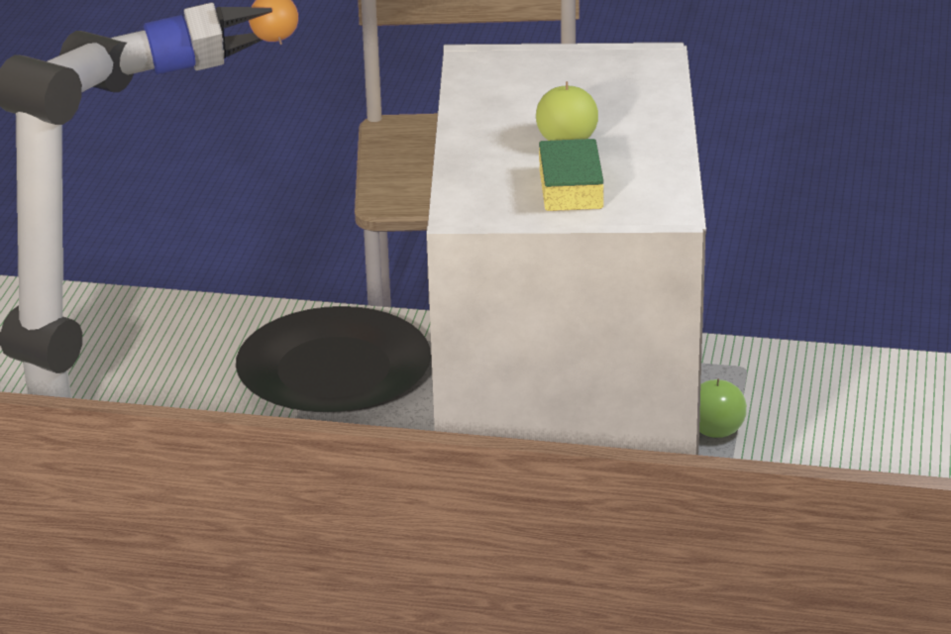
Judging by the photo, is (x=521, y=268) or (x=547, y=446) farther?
(x=521, y=268)

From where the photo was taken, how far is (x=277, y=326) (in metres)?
3.242

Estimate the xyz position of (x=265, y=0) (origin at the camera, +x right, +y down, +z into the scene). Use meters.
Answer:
(-0.279, -0.422, 3.200)

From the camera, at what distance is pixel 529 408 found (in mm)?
2730

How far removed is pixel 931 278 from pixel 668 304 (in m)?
2.487

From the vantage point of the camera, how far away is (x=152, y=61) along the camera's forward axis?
3.180 metres

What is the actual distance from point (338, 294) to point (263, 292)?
159 mm

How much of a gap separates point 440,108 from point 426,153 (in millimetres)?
1708

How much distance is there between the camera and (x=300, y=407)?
3.072 meters

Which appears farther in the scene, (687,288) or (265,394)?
(265,394)

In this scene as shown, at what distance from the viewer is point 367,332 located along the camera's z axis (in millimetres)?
3239

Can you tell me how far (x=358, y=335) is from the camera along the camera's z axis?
3238 mm

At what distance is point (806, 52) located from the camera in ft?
19.548

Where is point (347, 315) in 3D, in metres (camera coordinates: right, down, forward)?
(-0.174, -0.002, 3.264)

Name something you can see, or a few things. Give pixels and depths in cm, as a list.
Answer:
- plate [333, 359]: 319.2 cm

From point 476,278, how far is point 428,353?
0.542 metres

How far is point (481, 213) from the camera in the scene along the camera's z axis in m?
2.649

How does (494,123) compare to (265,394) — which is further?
(265,394)
